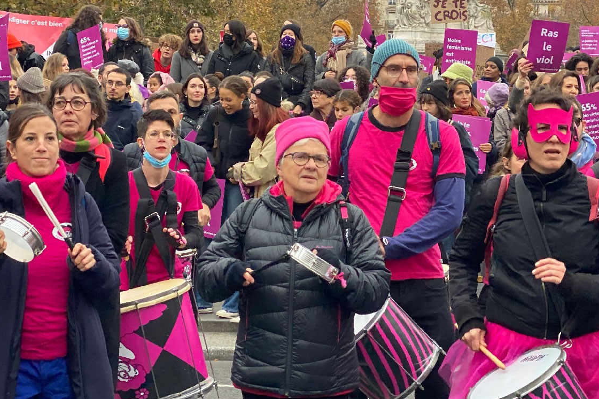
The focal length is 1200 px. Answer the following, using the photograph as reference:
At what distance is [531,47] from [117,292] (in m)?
9.02

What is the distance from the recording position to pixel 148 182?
6894mm

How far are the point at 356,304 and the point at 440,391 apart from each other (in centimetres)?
117

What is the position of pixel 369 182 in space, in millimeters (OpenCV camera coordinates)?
(338, -80, 5780)

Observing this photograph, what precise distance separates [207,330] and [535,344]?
18.4ft

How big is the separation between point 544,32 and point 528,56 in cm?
32

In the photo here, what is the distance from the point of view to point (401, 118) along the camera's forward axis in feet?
19.0

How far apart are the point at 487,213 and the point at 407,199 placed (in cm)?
93

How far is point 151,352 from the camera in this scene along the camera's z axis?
18.2 ft

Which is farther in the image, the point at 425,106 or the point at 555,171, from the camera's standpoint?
the point at 425,106

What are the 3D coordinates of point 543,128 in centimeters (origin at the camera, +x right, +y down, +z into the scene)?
(96, -28, 469)

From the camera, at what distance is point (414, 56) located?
19.3ft

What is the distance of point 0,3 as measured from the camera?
24.7 metres

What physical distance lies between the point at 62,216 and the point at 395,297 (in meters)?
1.67

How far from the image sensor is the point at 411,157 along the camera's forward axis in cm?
573

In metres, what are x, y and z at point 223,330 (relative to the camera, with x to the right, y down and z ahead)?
(-0.63, 1.09, 10.00)

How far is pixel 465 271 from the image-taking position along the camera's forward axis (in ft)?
16.2

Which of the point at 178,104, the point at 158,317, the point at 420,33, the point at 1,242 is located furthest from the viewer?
the point at 420,33

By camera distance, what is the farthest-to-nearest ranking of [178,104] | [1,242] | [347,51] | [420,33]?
[420,33] → [347,51] → [178,104] → [1,242]

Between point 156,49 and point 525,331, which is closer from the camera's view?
point 525,331

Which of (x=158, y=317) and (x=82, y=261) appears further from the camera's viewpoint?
(x=158, y=317)

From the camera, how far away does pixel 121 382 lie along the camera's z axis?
18.3ft

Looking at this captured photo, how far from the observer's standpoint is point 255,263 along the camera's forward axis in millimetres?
4629
